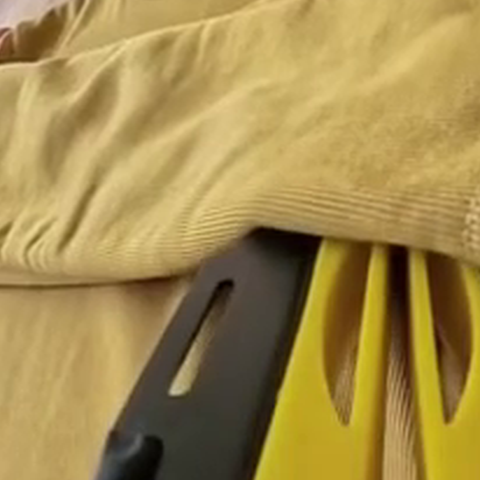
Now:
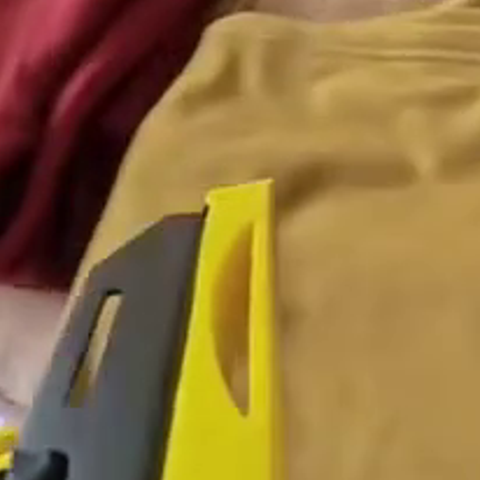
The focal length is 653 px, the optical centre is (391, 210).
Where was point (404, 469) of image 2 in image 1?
[14, 439]
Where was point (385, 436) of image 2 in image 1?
[7, 410]
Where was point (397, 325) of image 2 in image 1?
[28, 304]
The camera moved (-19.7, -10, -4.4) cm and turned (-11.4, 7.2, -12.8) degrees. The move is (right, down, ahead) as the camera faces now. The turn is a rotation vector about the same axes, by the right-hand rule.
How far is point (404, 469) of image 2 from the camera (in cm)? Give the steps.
Same point in image 1: (14, 439)
Lens distortion: too large to triangulate
Estimated depth ≈ 26.1 cm
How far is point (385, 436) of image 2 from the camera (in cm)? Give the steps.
Same point in image 1: (7, 410)
Lens distortion: too large to triangulate
Estimated depth ≈ 26.9 cm
